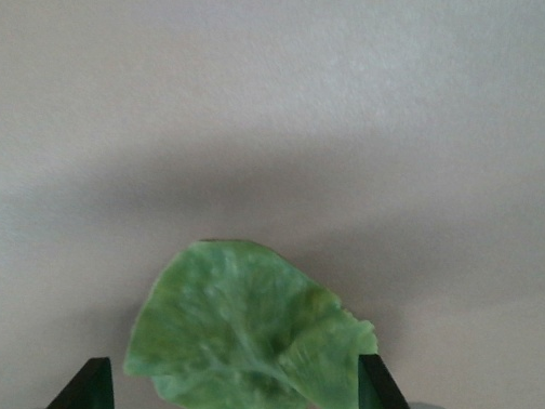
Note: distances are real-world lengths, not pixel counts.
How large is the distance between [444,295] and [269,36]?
145 mm

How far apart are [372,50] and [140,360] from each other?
18.1 cm

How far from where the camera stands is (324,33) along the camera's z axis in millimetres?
180

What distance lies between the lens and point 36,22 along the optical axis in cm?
18.5

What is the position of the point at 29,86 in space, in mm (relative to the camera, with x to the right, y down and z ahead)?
(-112, -55, 190)

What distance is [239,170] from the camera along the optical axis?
19.4 cm

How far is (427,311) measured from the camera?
20.2 cm

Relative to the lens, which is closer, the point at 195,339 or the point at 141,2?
the point at 141,2

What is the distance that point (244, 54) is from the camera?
0.602 ft

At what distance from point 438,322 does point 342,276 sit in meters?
0.052

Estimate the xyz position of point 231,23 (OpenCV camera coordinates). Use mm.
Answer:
(-18, -79, 181)

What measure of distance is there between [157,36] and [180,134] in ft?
0.144

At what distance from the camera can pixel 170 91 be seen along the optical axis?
0.188 meters

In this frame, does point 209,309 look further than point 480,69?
Yes

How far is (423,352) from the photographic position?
20.6 cm

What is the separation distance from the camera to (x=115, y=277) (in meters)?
0.207

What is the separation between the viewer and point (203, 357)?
0.203 meters

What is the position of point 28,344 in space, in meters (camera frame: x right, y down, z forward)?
(-0.129, 0.074, 0.216)

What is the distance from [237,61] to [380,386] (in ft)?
0.460

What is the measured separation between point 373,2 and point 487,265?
0.423 feet
